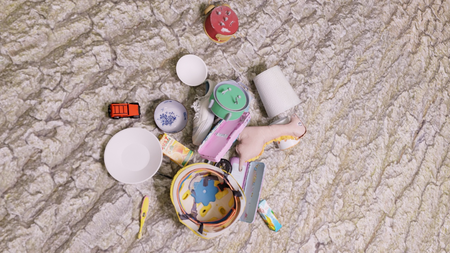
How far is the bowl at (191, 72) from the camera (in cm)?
111.6
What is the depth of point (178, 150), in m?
1.04
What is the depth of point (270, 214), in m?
1.15
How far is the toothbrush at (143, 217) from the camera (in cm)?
101.3
